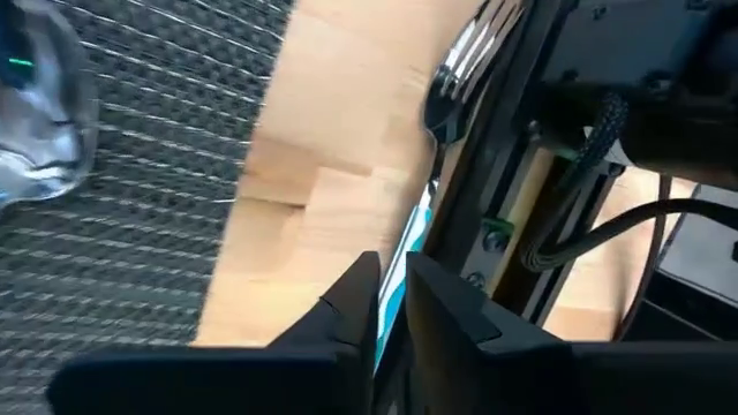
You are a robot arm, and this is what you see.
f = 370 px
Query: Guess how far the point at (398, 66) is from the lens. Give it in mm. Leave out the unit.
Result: 135
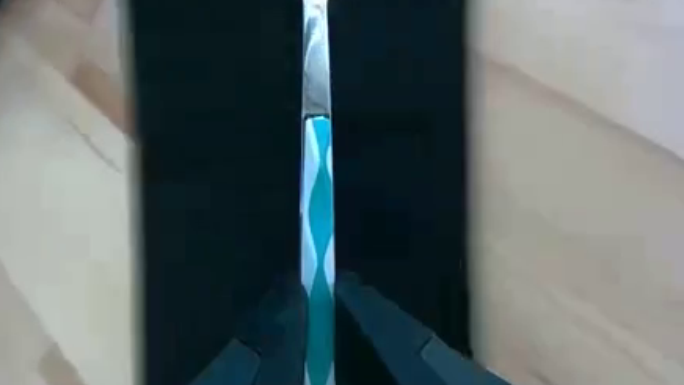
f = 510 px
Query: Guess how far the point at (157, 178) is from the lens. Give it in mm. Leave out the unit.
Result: 187
